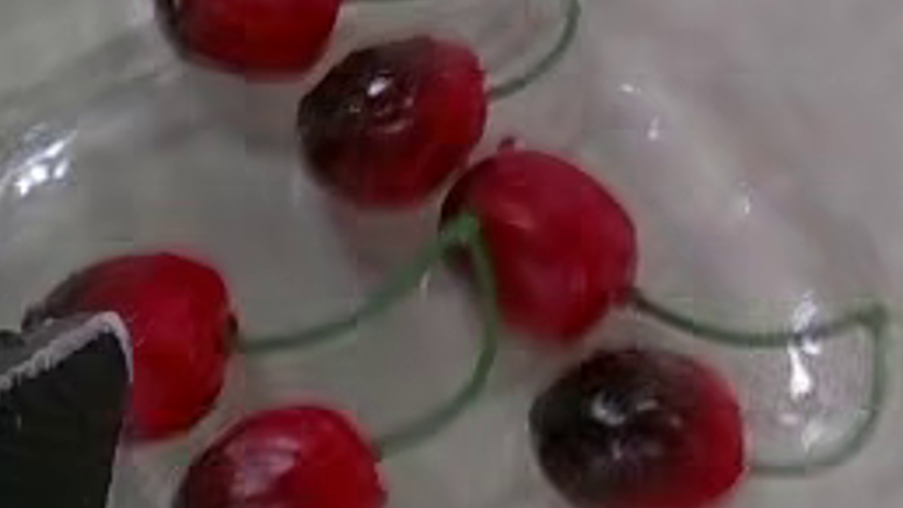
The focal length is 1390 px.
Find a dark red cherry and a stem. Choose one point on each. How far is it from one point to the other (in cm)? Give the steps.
Dark red cherry: pixel (635, 432), depth ≈ 19.6 cm
Stem: pixel (463, 232), depth ≈ 21.0 cm
Offset in the image plane ≈ 3.7 cm
Depth offset = 21.0 − 19.6 = 1.4 cm
Distance = √(offset in the image plane² + depth offset²) = √(3.7² + 1.4²) = 4.0 cm
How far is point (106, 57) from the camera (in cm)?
23.4
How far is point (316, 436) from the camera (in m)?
0.20
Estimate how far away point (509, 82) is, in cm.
23.6
